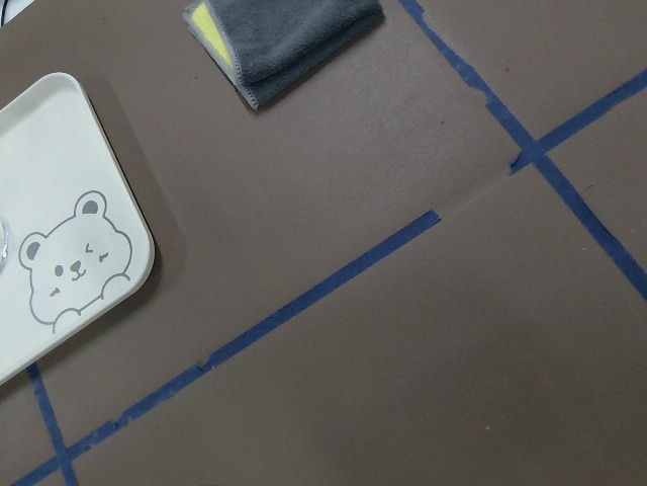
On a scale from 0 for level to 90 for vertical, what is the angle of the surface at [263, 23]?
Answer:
9 degrees
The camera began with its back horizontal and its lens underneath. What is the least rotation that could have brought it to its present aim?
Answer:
20 degrees
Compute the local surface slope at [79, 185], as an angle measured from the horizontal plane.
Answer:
0 degrees
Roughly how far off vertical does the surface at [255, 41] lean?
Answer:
66 degrees
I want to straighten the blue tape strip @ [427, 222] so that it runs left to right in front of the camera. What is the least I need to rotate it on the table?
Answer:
31 degrees
